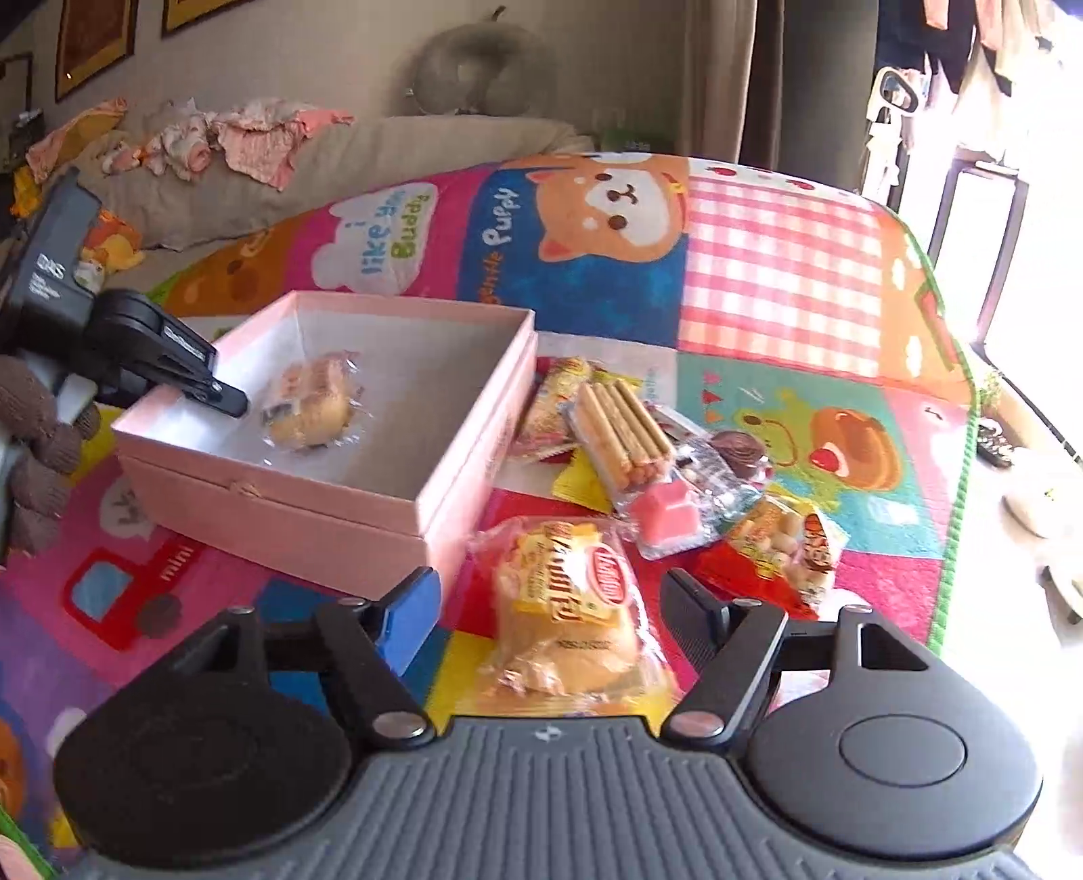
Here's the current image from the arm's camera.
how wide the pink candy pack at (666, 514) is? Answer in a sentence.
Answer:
The real-world width of the pink candy pack at (666, 514) is close to 3.4 cm.
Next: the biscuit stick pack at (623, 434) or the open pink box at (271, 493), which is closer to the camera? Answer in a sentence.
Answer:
Checking the biscuit stick pack at (623, 434) against the open pink box at (271, 493), the one with less depth is the open pink box.
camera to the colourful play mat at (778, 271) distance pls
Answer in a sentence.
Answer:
In this image, the depth of the colourful play mat at (778, 271) is roughly 39.7 cm.
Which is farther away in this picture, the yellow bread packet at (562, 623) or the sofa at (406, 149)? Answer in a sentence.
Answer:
Seen from the camera, of the yellow bread packet at (562, 623) and the sofa at (406, 149) the further one is the sofa.
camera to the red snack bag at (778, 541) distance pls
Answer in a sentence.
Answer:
The distance between the lens and the red snack bag at (778, 541) is 24.1 cm.
